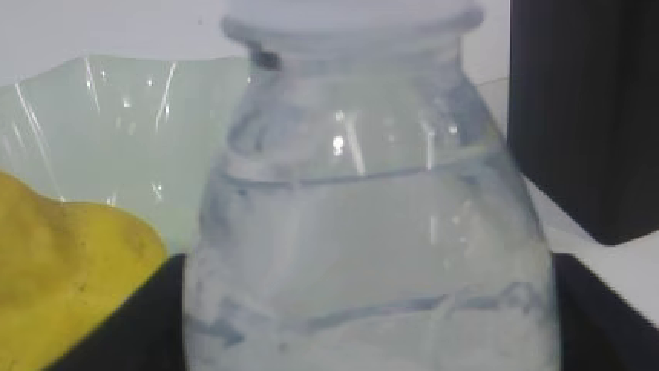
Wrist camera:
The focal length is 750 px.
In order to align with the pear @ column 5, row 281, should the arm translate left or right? Left.
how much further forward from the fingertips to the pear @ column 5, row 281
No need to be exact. About 69 millimetres.
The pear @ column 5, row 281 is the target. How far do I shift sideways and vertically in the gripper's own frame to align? 96 millimetres to the left and 41 millimetres down.
